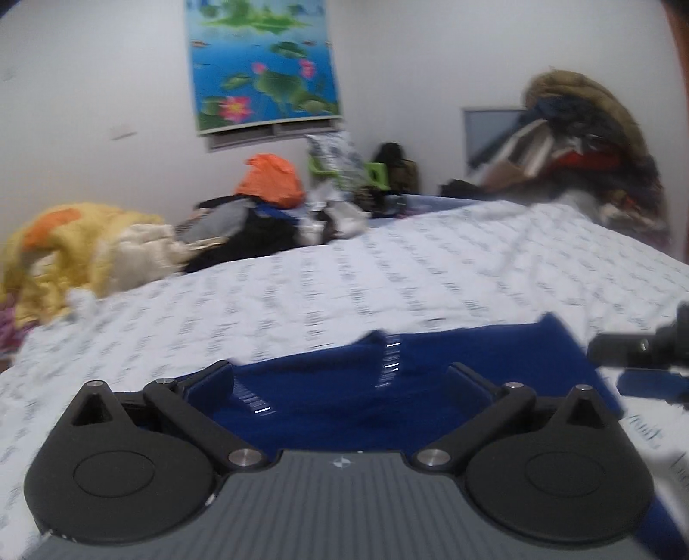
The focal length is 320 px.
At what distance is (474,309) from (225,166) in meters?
2.114

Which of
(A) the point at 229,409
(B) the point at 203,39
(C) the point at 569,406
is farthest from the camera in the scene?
(B) the point at 203,39

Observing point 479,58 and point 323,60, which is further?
point 323,60

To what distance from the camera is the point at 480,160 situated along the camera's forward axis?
1.955 meters

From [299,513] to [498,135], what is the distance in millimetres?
2295

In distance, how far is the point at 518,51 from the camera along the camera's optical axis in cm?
144.2

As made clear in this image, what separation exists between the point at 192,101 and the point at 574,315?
2.318 m

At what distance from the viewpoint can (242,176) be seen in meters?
2.107

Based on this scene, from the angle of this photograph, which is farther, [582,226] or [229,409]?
[582,226]

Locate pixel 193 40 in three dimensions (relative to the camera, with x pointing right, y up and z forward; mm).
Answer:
(-1042, 1763, 1563)

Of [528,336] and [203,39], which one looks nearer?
[528,336]

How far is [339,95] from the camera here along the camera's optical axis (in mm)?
2344

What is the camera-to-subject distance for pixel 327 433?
8.75 inches

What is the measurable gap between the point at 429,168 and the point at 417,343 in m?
2.551

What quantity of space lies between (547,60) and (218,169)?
2358 mm

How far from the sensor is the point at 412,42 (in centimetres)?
205.3

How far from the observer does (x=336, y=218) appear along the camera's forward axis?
32.06 inches

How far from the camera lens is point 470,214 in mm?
691

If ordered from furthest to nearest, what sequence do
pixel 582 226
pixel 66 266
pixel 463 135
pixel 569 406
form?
pixel 463 135
pixel 66 266
pixel 582 226
pixel 569 406

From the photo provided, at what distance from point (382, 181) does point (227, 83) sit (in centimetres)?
141.6

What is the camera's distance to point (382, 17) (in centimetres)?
211.2

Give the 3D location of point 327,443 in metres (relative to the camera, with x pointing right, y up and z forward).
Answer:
(-0.010, -0.111, 0.213)

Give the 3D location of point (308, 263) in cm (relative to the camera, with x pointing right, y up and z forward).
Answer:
(-5.9, 4.8, 58.6)
